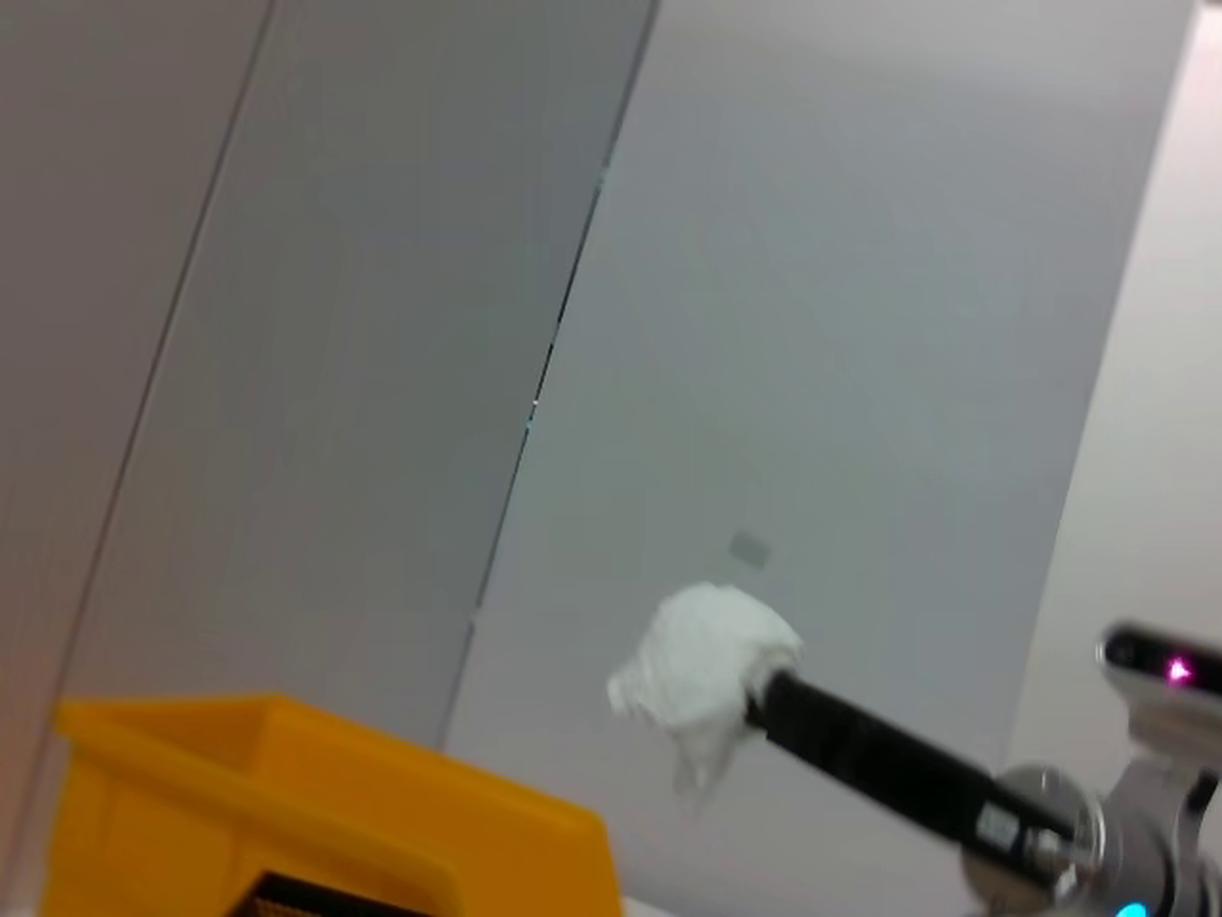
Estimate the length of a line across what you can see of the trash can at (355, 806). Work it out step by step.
True span ≈ 20.8 cm
Edges: (58, 806), (579, 806)
Span in the image = 579 − 58 = 521 px
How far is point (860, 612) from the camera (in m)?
0.833
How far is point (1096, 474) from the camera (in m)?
0.900
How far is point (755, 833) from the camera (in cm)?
83.0
